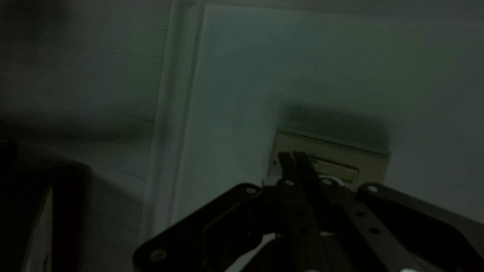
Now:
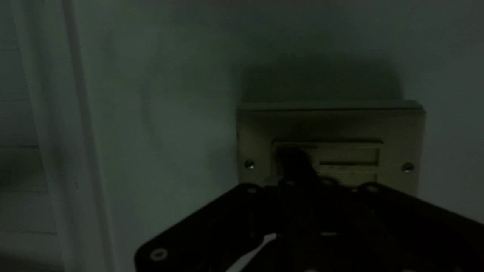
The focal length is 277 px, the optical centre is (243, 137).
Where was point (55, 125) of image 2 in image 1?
[167, 112]
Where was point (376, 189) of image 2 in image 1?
on the gripper
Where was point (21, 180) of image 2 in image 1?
[137, 140]
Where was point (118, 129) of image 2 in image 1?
[202, 123]
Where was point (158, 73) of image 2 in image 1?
[236, 96]
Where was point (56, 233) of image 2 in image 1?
[145, 178]
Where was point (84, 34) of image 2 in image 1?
[200, 64]
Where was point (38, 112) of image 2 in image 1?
[160, 102]
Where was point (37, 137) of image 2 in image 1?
[155, 116]
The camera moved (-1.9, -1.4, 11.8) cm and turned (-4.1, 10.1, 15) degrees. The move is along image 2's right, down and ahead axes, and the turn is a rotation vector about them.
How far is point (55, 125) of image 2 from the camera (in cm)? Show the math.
In image 1: (167, 112)
Lens distortion: small
Without the rotation = (167, 112) rotated by (4.1, -10.1, -15) degrees = (104, 118)
Parallax in x = 104 - 55 = 49 px
Pixels from centre = 104 - 243 = -139 px
Depth = (focal length × move right - pixels from centre × move ahead) / parallax = (277 × (-1.9) - (-139) × 11.8) / 49 = (-526.3 - (-1640.2)) / 49 = 1113.9 / 49 = 22.7 cm
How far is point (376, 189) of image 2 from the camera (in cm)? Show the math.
In image 1: it moves with the camera, so can't triangulate
Estimated depth ≈ 11.8 cm
